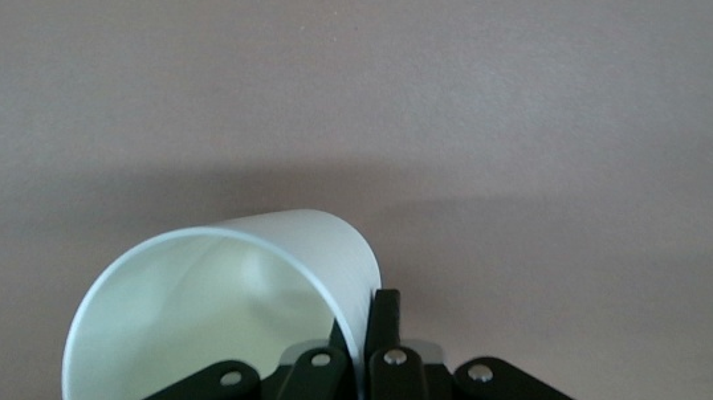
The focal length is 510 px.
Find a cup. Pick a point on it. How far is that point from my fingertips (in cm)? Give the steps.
Where the fingertips would meet: pixel (369, 315), depth ≈ 16.4 cm
Cup: pixel (243, 289), depth ≈ 20.8 cm
Ahead = object depth − fingertip depth = 20.8 − 16.4 = 4.4 cm
Right of the fingertips ≈ -5.4 cm
Down from the fingertips ≈ 0.5 cm
Straight-line distance = √(ahead² + right² + down²) = √(4.4² + (-5.4)² + 0.5²) = 7.0 cm
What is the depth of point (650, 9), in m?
0.253
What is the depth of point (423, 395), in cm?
10.2
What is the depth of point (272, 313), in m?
0.211
